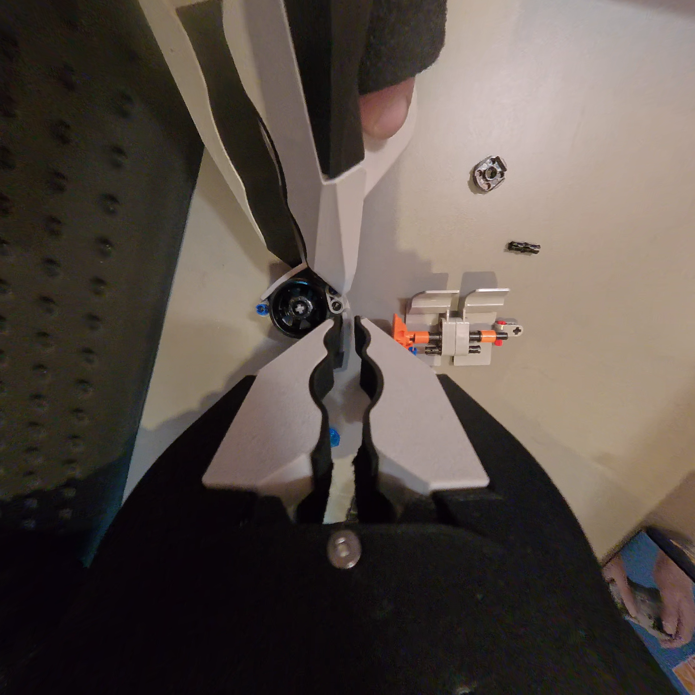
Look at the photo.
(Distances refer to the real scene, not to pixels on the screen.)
pixel [115, 441] to pixel [239, 53] straight line ... 22.7 centimetres
camera-to-pixel [239, 53] distance ... 7.1 centimetres
nearest to cam (pixel [660, 546]|pixel [441, 61]) ... pixel [441, 61]
depth at pixel [514, 412] ... 20.7 centimetres
closest to lens, pixel [115, 441] or pixel [691, 70] ... pixel [691, 70]
distance camera to pixel [23, 362] ... 17.0 centimetres
